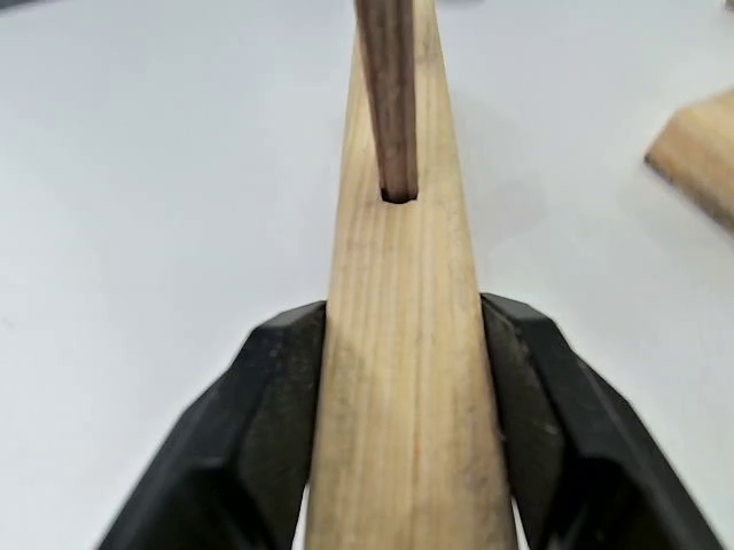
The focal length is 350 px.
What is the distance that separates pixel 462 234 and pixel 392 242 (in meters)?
0.020

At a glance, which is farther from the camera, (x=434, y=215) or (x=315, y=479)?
(x=434, y=215)

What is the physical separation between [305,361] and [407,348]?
2.4 centimetres

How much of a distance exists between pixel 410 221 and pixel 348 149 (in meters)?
0.039

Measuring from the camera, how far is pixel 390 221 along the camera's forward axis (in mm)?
101

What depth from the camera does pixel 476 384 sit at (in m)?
0.077

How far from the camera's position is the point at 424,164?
0.363 ft

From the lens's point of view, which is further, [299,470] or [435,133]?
[435,133]

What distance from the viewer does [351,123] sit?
0.125m

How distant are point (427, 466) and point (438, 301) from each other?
0.037 metres

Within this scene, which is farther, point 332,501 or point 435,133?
point 435,133

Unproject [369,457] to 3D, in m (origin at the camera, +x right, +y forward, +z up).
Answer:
(-0.003, 0.072, -0.034)

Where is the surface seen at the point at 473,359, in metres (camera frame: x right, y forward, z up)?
(0.021, 0.080, -0.015)

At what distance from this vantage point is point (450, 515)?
0.066 metres

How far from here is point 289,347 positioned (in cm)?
6.8

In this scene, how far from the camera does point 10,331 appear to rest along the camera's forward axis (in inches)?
5.71

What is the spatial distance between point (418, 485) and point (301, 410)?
0.090 ft

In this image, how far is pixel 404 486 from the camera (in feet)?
0.225

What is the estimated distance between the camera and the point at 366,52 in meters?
0.069

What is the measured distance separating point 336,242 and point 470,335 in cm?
4.6

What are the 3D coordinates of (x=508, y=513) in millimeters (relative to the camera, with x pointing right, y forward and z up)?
(24, 67, -42)
